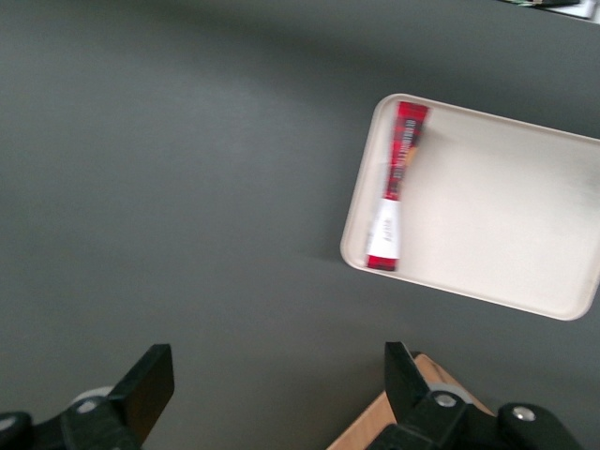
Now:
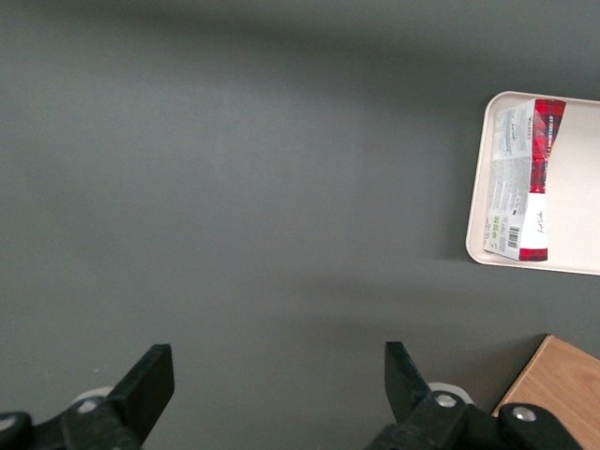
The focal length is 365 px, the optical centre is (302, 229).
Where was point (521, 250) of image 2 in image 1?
[370, 257]
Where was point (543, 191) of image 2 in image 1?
[394, 198]
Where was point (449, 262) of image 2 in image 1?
[325, 263]
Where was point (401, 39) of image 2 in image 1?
[297, 29]
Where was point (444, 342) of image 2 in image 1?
[311, 343]
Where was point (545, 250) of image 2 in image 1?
[393, 260]
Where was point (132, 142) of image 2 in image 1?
[34, 102]
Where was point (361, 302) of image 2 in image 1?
[231, 288]
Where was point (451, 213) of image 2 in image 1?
[330, 212]
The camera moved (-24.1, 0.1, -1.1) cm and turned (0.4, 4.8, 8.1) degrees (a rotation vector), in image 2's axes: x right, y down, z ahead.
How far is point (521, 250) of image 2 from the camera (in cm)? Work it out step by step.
Same point in image 1: (370, 257)
Lens distortion: small
With the camera's turn undone = (370, 257) rotated by (-0.4, -4.8, -8.1) degrees = (342, 252)
Parallax in x = 342 - 521 = -179 px
Pixels from centre = 342 - 302 = 40 px
Depth = (focal length * move right - pixels from centre * move ahead) / parallax = (365 * (-24.1) - 40 * (-1.1)) / (-179) = (-8796.5 - (-44)) / (-179) = -8752.5 / (-179) = 48.9 cm
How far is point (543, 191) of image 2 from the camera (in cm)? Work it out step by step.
Same point in image 1: (394, 198)
Lens distortion: small
With the camera's turn undone = (394, 198) rotated by (-0.4, -4.8, -8.1) degrees = (357, 191)
Parallax in x = 357 - 543 = -186 px
Pixels from centre = 357 - 302 = 55 px
Depth = (focal length * move right - pixels from centre * move ahead) / parallax = (365 * (-24.1) - 55 * (-1.1)) / (-186) = (-8796.5 - (-60.5)) / (-186) = -8736 / (-186) = 47.0 cm
